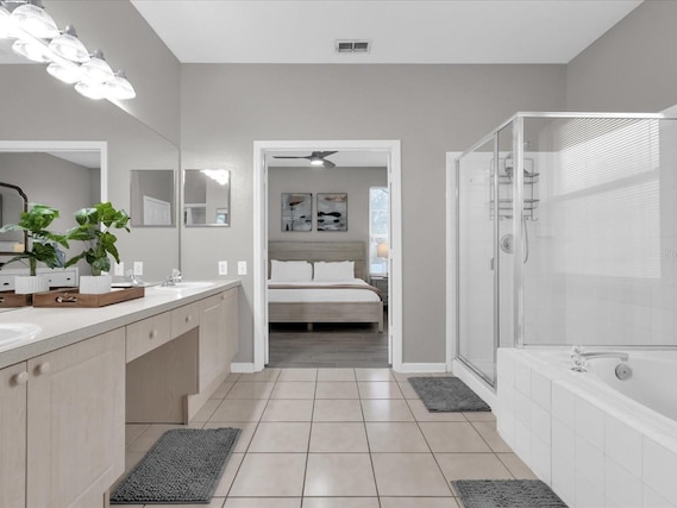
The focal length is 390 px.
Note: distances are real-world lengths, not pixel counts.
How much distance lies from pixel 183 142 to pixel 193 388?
2.12m

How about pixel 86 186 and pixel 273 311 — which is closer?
pixel 86 186

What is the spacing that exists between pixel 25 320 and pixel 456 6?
300 centimetres

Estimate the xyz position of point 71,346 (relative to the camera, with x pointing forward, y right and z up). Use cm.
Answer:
(119, -82, -29)

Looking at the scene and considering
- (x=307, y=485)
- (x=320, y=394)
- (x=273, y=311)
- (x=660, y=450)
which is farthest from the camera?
(x=273, y=311)

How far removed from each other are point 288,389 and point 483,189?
2.10m

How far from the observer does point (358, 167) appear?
23.4 ft

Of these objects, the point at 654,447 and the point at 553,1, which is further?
the point at 553,1

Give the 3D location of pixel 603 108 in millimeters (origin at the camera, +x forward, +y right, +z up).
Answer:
(3082, 2040, 1116)

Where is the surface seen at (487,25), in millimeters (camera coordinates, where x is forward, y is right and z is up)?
(2923, 1091, 1678)

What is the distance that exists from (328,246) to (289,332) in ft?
7.33

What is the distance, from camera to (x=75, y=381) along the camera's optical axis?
1210 millimetres

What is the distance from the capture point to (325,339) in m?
4.68

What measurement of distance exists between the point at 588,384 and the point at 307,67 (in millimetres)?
3111

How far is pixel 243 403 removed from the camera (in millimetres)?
2745

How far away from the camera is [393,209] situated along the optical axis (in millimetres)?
3481

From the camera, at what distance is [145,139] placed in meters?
2.80

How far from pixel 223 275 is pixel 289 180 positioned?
3924 mm

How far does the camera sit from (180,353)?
8.04 ft

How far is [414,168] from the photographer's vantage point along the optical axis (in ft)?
11.4

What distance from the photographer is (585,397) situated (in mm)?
1549

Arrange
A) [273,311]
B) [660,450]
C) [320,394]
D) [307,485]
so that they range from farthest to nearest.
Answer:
[273,311]
[320,394]
[307,485]
[660,450]
